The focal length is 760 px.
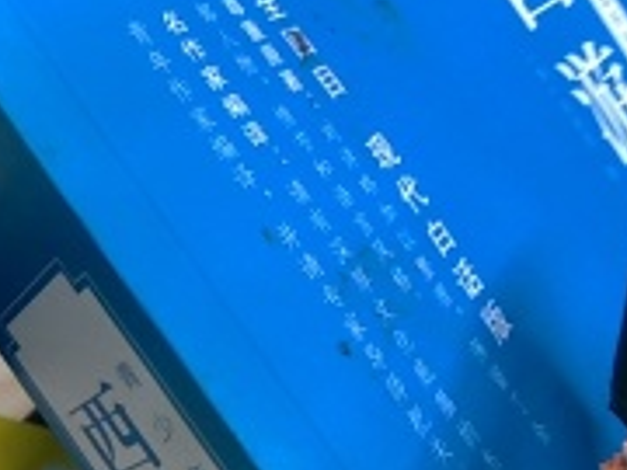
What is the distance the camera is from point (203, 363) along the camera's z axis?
72 millimetres

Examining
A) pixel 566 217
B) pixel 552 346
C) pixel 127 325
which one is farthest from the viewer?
pixel 566 217

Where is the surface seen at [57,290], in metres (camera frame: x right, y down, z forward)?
(-0.026, 0.006, 0.074)

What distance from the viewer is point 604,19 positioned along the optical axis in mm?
184

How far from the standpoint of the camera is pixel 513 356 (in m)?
0.102

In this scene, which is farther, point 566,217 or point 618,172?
point 618,172

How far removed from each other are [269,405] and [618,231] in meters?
0.091

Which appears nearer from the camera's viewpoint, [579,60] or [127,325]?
[127,325]

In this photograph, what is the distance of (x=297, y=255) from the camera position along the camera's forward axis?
85 mm

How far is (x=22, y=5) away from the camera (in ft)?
0.245

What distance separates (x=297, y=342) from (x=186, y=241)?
0.016 metres

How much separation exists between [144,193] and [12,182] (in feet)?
0.043

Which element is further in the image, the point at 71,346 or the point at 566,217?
the point at 566,217

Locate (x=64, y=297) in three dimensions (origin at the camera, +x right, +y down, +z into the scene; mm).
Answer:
(-25, 6, 74)

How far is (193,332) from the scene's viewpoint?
0.237 feet

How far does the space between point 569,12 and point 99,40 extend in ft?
0.416

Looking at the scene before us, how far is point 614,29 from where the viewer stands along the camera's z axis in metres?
0.185

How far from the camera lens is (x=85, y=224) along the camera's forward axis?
69mm

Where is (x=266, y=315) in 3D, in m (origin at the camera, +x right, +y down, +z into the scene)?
(-0.005, 0.008, 0.079)

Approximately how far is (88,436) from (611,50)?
0.149 metres

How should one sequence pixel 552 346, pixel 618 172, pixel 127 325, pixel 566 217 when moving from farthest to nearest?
pixel 618 172 → pixel 566 217 → pixel 552 346 → pixel 127 325

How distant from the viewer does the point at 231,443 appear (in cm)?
7.1
